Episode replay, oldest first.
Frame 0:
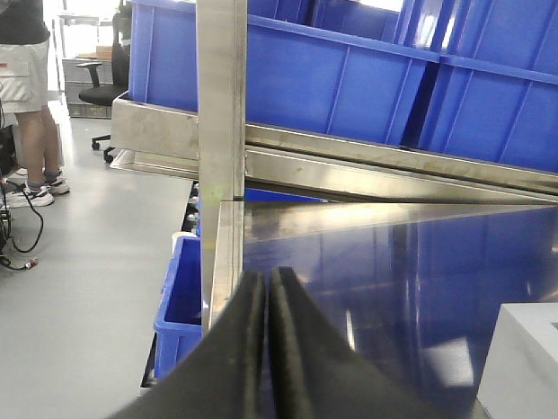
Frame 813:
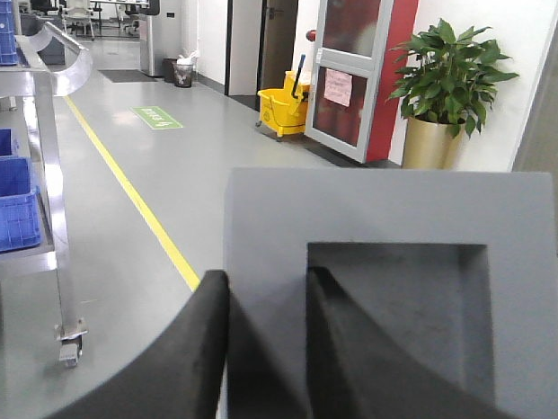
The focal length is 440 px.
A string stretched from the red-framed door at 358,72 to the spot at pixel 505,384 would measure 2.95 meters.
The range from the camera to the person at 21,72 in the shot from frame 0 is 2.12 meters.
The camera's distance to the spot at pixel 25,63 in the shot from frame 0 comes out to 2.11 meters.
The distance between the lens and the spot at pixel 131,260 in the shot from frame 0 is 1.96 meters.
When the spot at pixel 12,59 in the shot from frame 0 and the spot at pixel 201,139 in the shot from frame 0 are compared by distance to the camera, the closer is the spot at pixel 201,139 in the shot from frame 0.
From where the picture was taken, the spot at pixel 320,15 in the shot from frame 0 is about 0.99 meters away.
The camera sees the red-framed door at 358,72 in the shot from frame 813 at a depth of 2.88 meters.
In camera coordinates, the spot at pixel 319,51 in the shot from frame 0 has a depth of 0.67 meters.
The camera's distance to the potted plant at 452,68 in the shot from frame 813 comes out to 2.24 meters.
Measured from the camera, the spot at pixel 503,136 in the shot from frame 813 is 2.36 meters away.
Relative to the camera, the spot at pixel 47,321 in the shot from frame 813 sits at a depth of 1.53 meters.
